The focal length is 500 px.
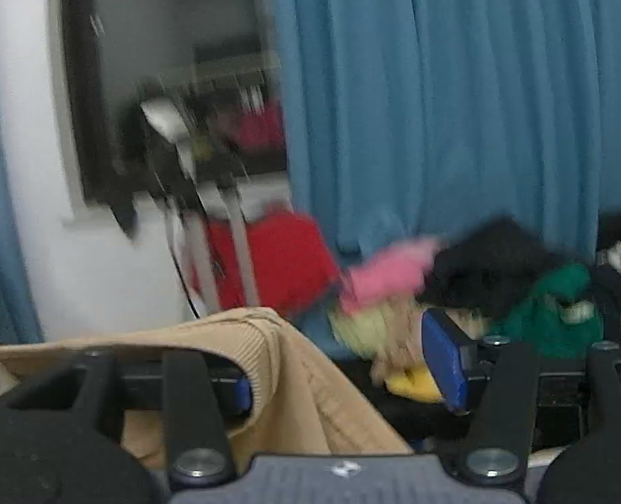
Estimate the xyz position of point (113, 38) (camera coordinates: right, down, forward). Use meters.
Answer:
(-0.730, -0.751, 1.584)

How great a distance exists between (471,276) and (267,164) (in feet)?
2.389

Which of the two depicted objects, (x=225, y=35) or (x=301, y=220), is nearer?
(x=301, y=220)

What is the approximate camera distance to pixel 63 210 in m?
1.651

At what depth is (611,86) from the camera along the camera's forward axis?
4.545 ft

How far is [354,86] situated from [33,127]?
45.60 inches

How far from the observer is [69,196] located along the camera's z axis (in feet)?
5.361

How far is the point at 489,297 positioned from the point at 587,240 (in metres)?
0.581

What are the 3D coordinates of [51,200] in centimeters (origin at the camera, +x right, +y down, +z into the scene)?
(-95.1, -16.9, 164.2)

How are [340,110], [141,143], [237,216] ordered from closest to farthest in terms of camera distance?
[237,216], [340,110], [141,143]

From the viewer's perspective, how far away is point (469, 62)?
1.381 meters

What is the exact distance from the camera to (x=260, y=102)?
1611 mm

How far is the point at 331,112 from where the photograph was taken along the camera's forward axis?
140.1cm

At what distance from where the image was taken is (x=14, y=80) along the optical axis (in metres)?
1.516

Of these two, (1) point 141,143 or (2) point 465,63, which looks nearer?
(2) point 465,63

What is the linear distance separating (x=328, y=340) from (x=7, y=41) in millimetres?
1538

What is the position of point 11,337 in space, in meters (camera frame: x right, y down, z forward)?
(-1.182, 0.361, 1.694)

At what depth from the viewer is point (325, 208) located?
4.843ft

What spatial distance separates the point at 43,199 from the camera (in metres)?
1.643

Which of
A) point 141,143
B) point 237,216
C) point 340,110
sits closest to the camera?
point 237,216

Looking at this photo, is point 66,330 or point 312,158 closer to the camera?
point 312,158

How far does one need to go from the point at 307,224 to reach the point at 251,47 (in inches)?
28.83

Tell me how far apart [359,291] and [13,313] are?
4.479 feet
